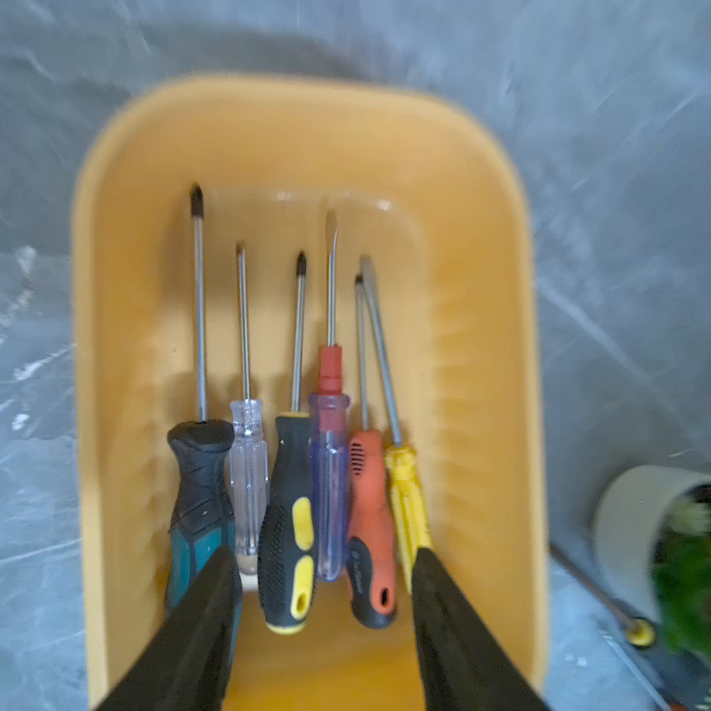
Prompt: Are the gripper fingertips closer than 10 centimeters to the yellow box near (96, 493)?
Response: yes

